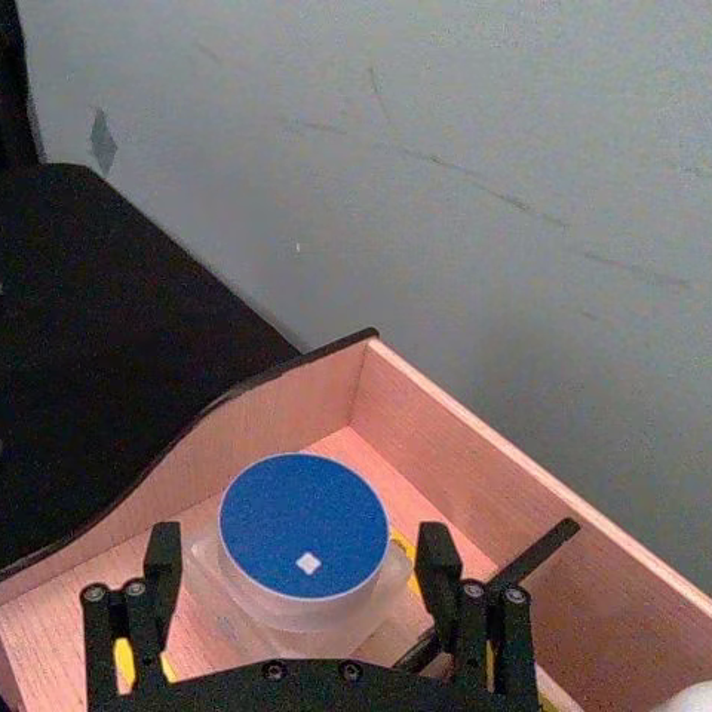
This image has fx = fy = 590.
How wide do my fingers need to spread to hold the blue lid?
1.9 inches

